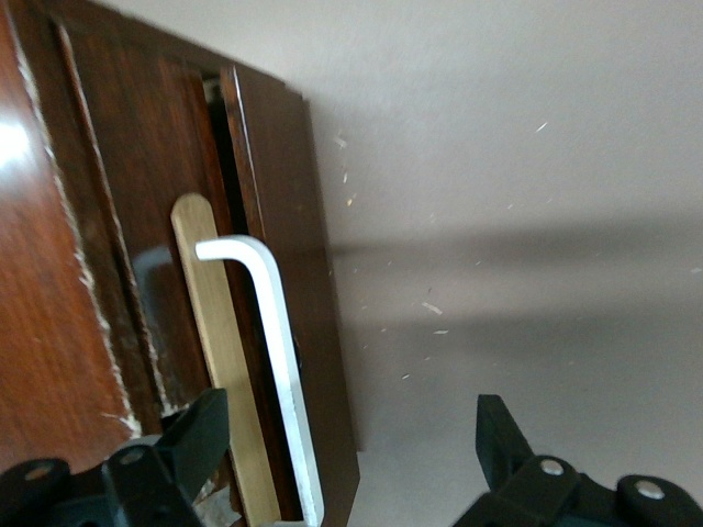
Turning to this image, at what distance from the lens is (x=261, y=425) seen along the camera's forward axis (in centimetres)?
21.6

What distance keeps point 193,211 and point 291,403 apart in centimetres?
9.7

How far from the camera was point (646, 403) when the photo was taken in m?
0.318

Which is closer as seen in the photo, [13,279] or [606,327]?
[13,279]

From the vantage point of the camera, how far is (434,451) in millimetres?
367

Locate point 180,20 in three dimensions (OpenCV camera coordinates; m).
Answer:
(-0.131, -0.186, 0.317)

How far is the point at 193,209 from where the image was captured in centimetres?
18.1

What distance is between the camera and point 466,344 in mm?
335

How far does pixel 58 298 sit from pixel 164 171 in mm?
59

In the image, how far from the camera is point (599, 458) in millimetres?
337

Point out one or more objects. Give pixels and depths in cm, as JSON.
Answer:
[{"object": "pale wood strip", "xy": [221, 363], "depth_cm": 19.1}, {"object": "white bar handle", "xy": [280, 363], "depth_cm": 19.4}]

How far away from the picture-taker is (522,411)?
340mm

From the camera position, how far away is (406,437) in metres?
0.369

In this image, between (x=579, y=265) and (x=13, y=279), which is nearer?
(x=13, y=279)

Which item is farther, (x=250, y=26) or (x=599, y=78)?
(x=250, y=26)

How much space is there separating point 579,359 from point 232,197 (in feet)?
0.903

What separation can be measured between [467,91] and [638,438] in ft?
0.958

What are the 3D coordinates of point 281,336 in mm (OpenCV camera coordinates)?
(-33, 31, 192)
